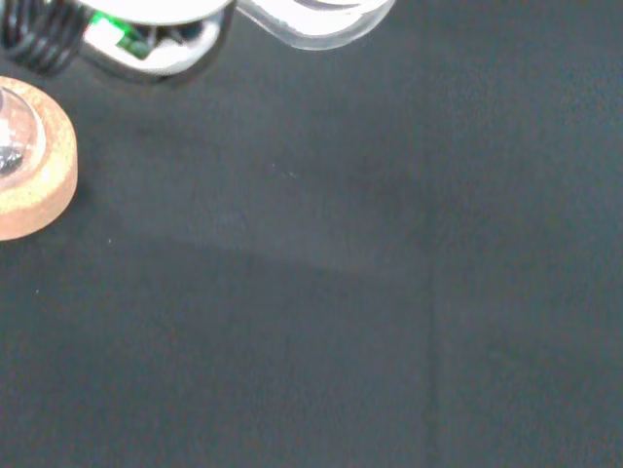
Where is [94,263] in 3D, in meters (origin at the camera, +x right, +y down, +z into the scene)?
(-0.114, 0.015, 0.311)

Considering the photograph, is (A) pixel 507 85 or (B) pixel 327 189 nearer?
(B) pixel 327 189

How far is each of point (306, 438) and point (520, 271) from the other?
0.191 m

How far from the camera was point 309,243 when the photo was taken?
360 millimetres

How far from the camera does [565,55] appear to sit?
0.521 meters

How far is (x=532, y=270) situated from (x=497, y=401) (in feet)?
0.325

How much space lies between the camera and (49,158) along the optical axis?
0.295 m

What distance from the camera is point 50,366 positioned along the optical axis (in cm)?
28.5

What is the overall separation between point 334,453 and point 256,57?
0.257 meters

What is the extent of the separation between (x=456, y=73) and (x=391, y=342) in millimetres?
229

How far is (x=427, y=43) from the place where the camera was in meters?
0.467

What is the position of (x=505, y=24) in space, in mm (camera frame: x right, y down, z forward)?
(162, -179, 510)

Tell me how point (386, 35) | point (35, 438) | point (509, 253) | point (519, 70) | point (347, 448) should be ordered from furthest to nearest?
1. point (519, 70)
2. point (386, 35)
3. point (509, 253)
4. point (347, 448)
5. point (35, 438)

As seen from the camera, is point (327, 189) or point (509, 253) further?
point (509, 253)

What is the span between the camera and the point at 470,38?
1.598 feet

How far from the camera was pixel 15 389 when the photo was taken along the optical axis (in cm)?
27.6

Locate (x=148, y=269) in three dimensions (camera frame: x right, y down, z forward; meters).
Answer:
(-0.089, 0.019, 0.319)

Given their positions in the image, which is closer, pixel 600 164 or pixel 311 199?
pixel 311 199

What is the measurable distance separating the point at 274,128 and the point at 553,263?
8.47 inches

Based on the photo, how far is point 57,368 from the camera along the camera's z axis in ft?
0.938

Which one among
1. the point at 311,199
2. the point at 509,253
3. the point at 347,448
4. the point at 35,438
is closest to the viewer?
the point at 35,438

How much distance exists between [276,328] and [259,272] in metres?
0.034

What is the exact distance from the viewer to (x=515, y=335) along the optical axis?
384mm
